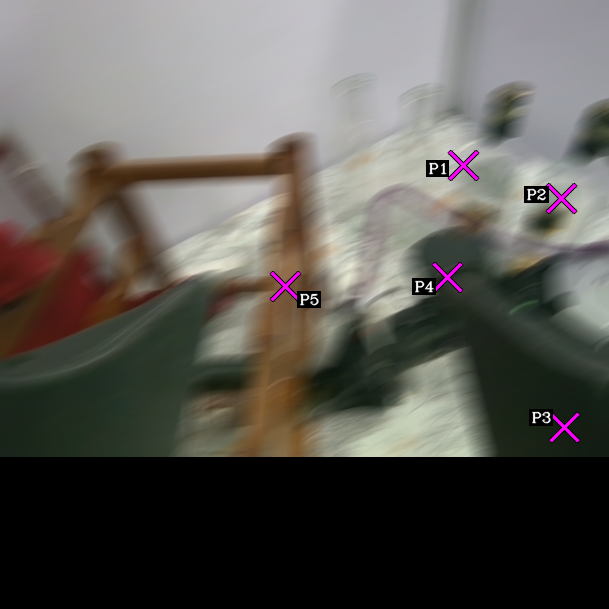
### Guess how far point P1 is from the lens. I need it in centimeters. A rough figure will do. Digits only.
50

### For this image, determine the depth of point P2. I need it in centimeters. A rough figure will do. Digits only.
44

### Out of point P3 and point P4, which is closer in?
point P3

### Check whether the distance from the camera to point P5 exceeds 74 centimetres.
No

